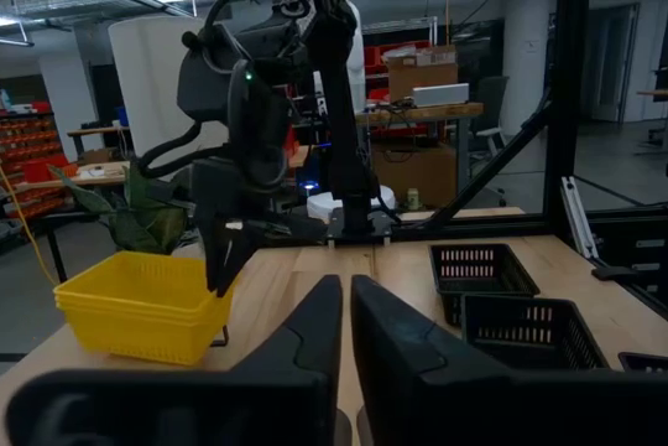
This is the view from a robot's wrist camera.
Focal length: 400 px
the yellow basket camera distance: 14.9 in
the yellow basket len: 7.2 in
